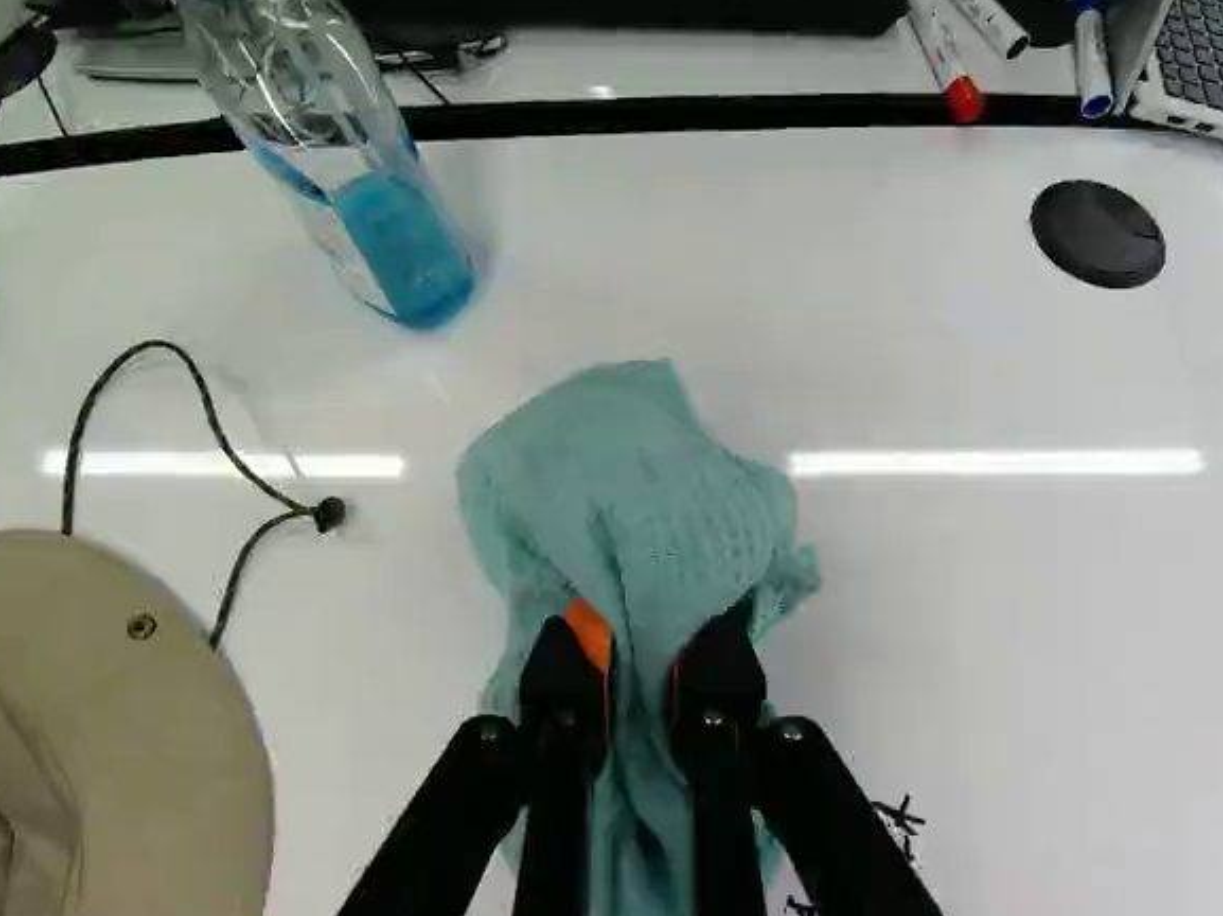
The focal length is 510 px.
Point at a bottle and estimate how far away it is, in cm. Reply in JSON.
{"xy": [391, 223], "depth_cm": 24.6}
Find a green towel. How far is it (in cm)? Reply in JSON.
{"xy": [630, 484], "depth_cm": 13.9}
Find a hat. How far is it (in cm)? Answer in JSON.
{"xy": [172, 741], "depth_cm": 24.4}
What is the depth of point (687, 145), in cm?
35.2
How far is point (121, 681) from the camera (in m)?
0.250
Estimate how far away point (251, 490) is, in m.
0.286
